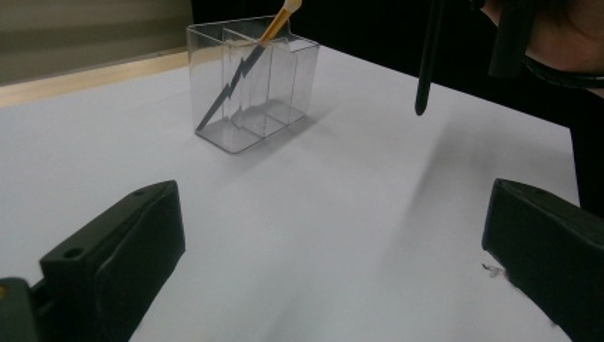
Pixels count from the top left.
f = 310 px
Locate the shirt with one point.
not in frame

Depth to the surface at 42,123, please. In cm, please. Leave out the unit.
28.6

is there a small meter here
no

